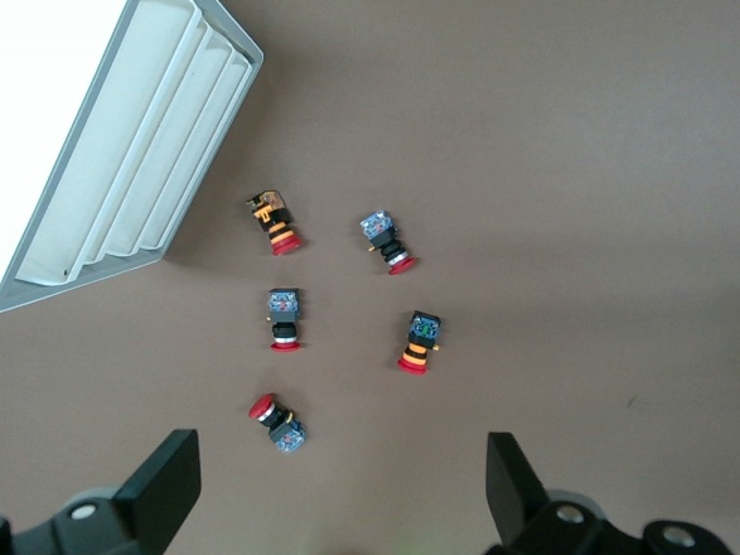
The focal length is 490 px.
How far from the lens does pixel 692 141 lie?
593 millimetres

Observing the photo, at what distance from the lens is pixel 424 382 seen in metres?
0.66

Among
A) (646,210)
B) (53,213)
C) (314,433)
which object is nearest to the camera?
(53,213)

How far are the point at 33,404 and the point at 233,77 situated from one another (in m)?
0.52

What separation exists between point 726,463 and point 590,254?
0.36m

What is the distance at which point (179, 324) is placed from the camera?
2.127 feet

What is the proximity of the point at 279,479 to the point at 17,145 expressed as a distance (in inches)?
20.87

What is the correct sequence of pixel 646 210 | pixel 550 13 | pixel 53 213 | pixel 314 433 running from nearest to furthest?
1. pixel 53 213
2. pixel 550 13
3. pixel 646 210
4. pixel 314 433

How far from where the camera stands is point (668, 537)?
96 mm

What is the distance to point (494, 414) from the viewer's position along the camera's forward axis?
66.3 cm

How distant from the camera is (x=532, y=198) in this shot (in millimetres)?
609

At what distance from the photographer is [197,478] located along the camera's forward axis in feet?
0.51

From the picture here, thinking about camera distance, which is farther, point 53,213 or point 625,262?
point 625,262

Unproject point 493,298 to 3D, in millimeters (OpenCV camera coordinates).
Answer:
(160, 27, 633)

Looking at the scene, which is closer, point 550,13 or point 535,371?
point 550,13

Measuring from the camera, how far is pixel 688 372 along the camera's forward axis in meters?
0.65

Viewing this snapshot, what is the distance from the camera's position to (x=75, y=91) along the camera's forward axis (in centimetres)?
32.2

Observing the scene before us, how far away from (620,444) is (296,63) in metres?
0.66

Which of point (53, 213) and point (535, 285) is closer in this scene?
point (53, 213)

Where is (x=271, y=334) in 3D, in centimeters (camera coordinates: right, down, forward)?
(-13.0, 7.6, 64.8)

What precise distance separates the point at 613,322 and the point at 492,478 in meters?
0.57

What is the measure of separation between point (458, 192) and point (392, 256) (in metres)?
0.12

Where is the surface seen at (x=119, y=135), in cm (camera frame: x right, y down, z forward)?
(-20.1, -11.3, 38.9)
